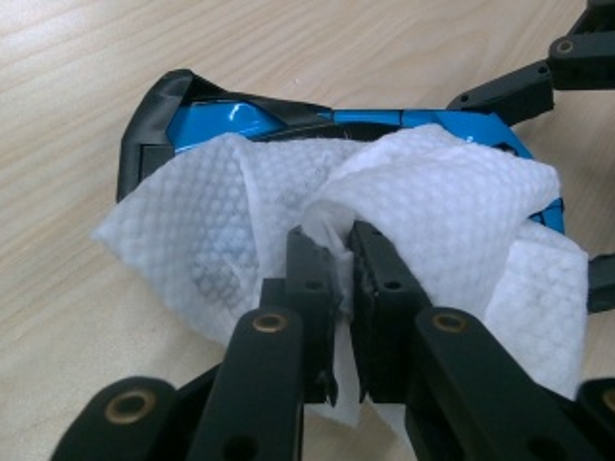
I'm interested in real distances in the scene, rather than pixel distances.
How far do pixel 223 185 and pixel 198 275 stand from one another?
0.87 inches

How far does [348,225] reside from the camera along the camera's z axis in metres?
0.094

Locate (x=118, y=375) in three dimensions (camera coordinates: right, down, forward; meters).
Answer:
(-0.054, 0.041, 0.117)

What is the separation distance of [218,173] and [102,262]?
61mm

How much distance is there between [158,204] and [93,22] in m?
0.130

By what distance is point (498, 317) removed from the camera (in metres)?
0.097

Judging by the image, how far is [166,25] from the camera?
0.177 metres

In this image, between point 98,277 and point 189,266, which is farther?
point 98,277

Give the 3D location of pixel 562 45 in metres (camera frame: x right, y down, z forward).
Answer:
(0.089, -0.065, 0.148)

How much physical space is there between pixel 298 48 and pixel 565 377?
6.31 inches

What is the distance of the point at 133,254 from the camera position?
0.281 ft

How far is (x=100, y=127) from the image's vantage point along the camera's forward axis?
149 mm

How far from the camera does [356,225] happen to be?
0.299 feet

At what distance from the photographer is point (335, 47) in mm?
193

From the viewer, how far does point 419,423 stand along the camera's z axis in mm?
69

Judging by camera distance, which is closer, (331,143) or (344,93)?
(331,143)

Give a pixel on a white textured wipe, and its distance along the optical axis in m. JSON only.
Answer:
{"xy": [427, 193], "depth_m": 0.092}
